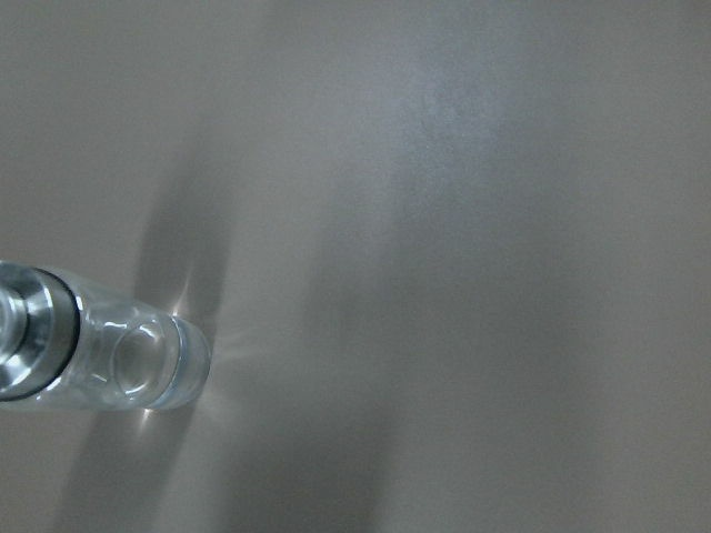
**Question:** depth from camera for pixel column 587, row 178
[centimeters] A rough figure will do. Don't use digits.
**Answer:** Thirty-six centimetres

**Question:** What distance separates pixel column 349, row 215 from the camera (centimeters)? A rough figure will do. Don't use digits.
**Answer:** Thirty-six centimetres

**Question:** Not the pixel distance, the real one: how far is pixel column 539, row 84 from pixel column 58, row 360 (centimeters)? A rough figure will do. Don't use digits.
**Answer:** Thirty-five centimetres

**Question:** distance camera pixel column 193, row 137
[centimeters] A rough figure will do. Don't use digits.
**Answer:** Thirty-eight centimetres

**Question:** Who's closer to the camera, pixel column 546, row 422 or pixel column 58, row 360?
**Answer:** Pixel column 58, row 360

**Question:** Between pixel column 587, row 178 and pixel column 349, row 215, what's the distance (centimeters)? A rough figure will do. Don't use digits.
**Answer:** Seventeen centimetres

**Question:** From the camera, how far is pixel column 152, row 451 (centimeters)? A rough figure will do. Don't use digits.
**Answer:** Thirty-three centimetres

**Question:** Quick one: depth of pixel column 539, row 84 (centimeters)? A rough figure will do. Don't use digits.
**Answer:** Thirty-eight centimetres

